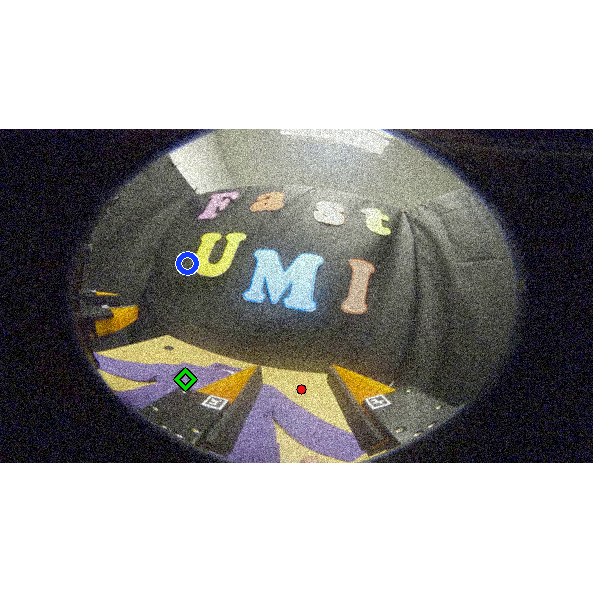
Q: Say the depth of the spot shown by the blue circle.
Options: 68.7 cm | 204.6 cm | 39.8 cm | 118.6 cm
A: 68.7 cm
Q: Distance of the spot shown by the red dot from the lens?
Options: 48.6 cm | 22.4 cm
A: 48.6 cm
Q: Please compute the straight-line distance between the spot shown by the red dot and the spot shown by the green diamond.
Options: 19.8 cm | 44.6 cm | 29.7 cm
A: 44.6 cm
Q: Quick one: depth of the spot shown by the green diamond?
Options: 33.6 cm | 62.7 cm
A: 33.6 cm
